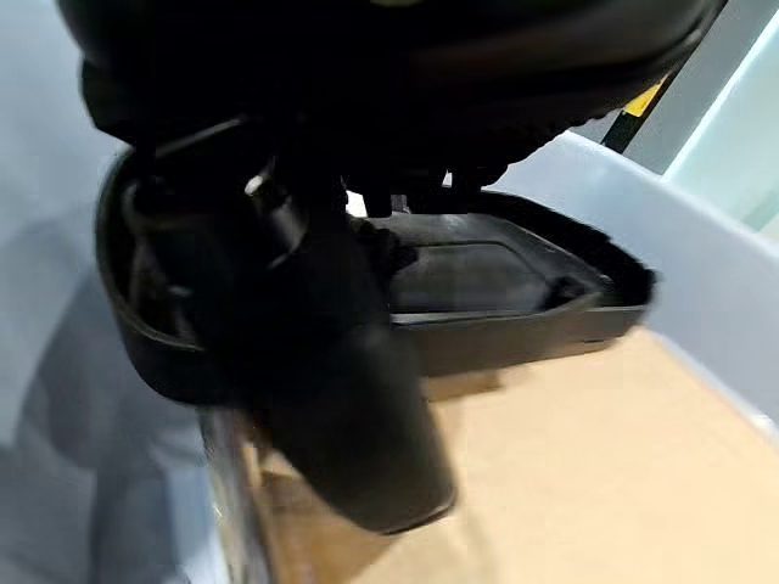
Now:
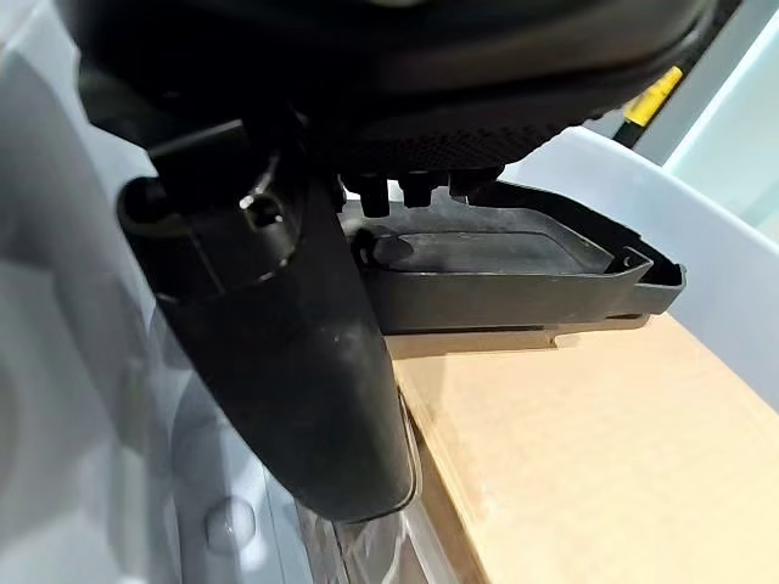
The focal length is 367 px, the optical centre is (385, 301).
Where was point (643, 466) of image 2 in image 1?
[581, 526]
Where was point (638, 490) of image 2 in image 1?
[568, 563]
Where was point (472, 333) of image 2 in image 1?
hidden
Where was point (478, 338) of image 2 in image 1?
hidden
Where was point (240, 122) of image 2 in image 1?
on the gripper
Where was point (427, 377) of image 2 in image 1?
hidden
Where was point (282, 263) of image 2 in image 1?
on the gripper
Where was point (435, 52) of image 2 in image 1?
on the gripper
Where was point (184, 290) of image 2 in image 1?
on the gripper
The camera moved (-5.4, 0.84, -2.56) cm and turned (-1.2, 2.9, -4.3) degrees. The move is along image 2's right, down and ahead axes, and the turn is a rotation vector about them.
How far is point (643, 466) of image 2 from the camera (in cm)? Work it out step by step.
In image 1: (581, 526)
Lens distortion: small
Corrected for the turn = (581, 526) rotated by (1.2, -2.9, 4.3) degrees = (539, 523)
Disparity in x = 539 - 643 = -104 px
Pixels from centre = 539 - 385 = 154 px
Depth = (focal length · move right - pixels from centre · move ahead) / disparity = (367 · (-5.4) - 154 · (-2.56)) / (-104) = (-1981.8 - (-394.24)) / (-104) = -1587.56 / (-104) = 15.3 cm
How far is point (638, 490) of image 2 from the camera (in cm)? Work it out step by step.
In image 1: (568, 563)
Lens distortion: small
Corrected for the turn = (568, 563) rotated by (1.2, -2.9, 4.3) degrees = (524, 558)
Disparity in x = 524 - 638 = -114 px
Pixels from centre = 524 - 385 = 139 px
Depth = (focal length · move right - pixels from centre · move ahead) / disparity = (367 · (-5.4) - 139 · (-2.56)) / (-114) = (-1981.8 - (-355.84)) / (-114) = -1625.96 / (-114) = 14.3 cm
